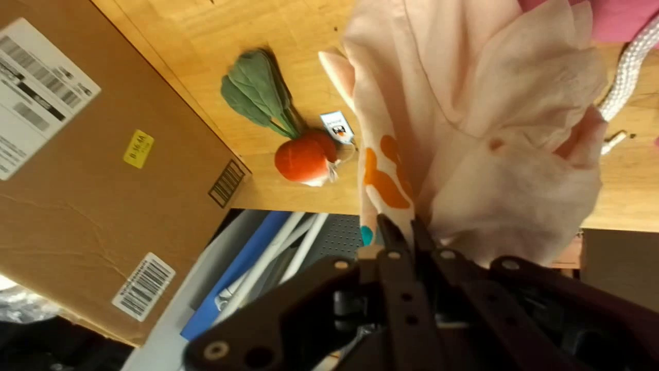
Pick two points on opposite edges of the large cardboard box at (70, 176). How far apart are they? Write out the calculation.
Real span ≈ 31.1 cm
Edge pixels: (9, 277), (143, 57)
Span in pixels = √((143 - 9)² + (277 - 57)²) = 258 px
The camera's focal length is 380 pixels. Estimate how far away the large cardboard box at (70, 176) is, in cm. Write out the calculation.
Distance from the camera = focal length × real span / span in pixels = 380 × 31.1 / 258 = 45.8 cm
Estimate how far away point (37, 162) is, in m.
0.41
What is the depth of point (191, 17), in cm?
44.0
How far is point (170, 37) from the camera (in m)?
0.48
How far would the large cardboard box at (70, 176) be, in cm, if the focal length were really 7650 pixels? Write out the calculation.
Distance from the camera = focal length × real span / span in pixels = 7650 × 31.1 / 258 = 922.2 cm
